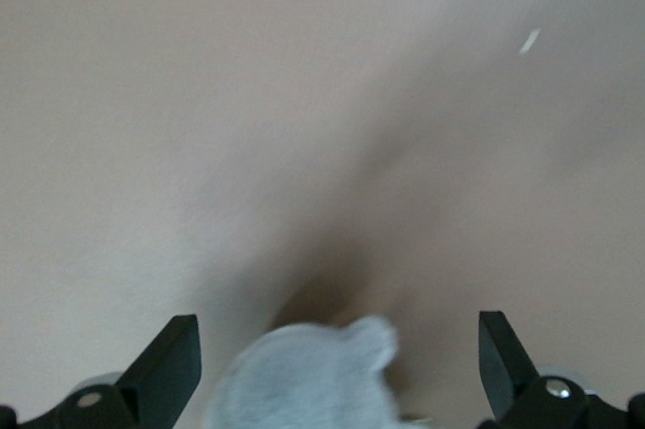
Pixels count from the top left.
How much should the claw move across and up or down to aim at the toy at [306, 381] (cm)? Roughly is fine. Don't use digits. two centimetres left and four centimetres down
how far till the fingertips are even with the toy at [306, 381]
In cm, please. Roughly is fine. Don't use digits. three centimetres
